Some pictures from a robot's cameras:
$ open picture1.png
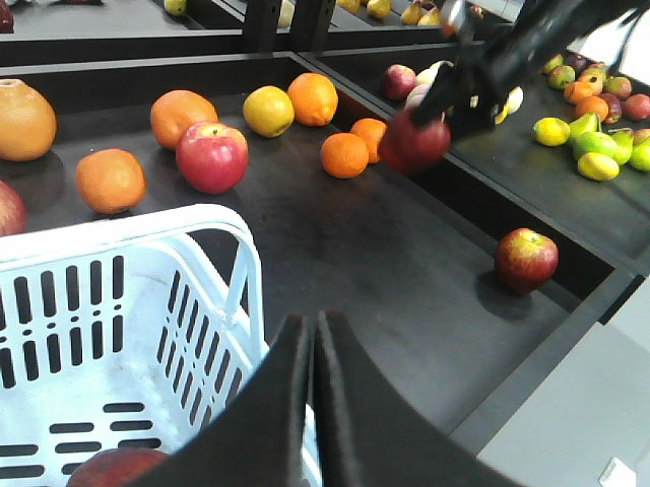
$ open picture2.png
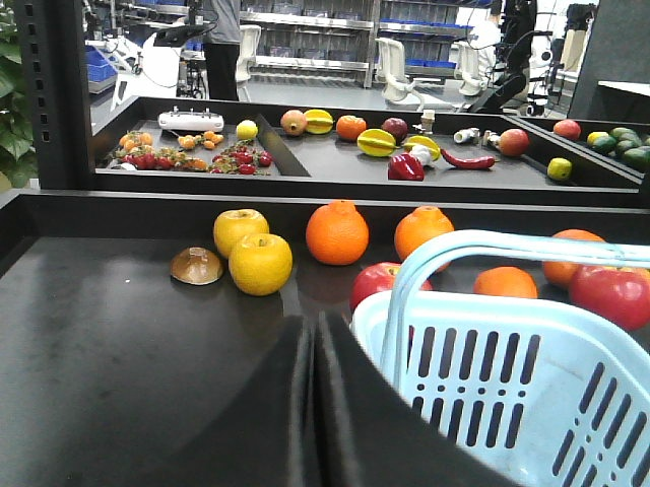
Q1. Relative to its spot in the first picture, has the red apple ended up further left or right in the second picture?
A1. Right

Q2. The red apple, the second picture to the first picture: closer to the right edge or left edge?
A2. Left edge

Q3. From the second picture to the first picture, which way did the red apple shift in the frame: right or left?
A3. Left

